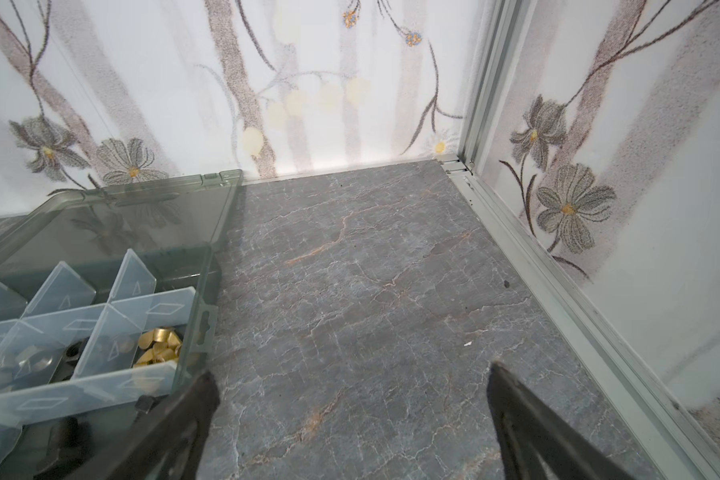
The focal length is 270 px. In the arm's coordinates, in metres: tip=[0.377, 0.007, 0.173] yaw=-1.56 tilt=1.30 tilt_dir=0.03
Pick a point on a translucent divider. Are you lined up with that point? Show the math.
Translucent divider: at (63, 292)
Going straight down, the gripper lands at: (365, 476)
Error right in the picture: about -0.307 m
Error up in the picture: about 0.129 m
Picture right, in the arm's axes = (cos(yaw), sin(yaw)) = (cos(-1.56), sin(-1.56)) = (0.011, -1.000)
Picture up, in the arm's axes = (-sin(yaw), cos(yaw)) = (1.000, 0.011)
Move = error right * picture right + error up * picture up = -0.307 * (0.011, -1.000) + 0.129 * (1.000, 0.011) = (0.126, 0.308) m
New position = tip + move = (0.377, 0.007) + (0.126, 0.308) = (0.503, 0.315) m
Distance to move = sqrt(0.126^2 + 0.308^2) = 0.333 m
Lined up (within 0.02 m)? 0.333 >= 0.02, so no
